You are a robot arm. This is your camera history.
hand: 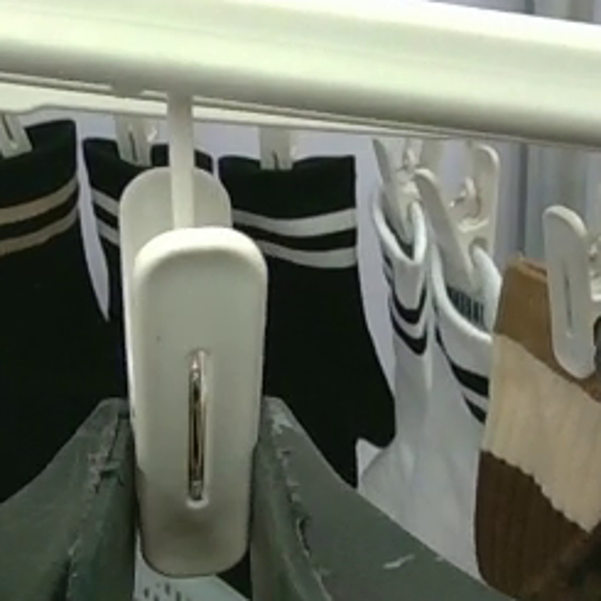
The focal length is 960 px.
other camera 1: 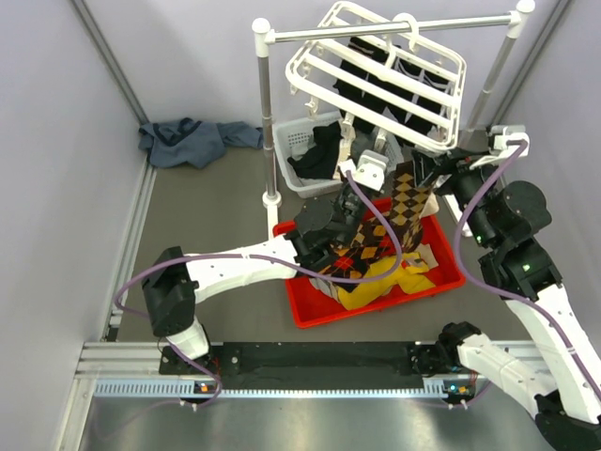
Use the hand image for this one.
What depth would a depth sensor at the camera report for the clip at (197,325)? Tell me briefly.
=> Close to 11.5cm.
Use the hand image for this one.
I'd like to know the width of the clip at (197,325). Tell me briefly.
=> Just about 1.7cm.
